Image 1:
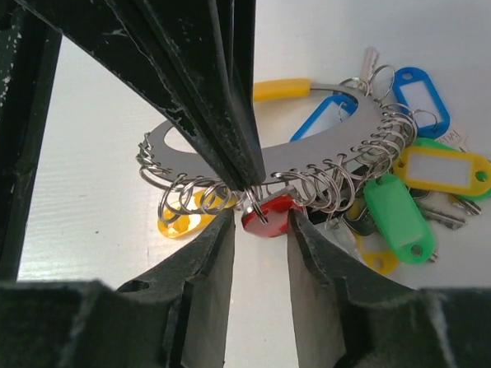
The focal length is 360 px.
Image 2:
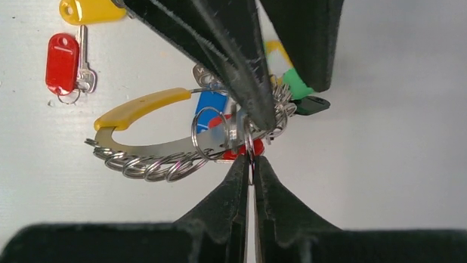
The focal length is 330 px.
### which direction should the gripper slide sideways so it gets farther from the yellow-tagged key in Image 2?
right

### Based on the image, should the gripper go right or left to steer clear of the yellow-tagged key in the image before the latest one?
left

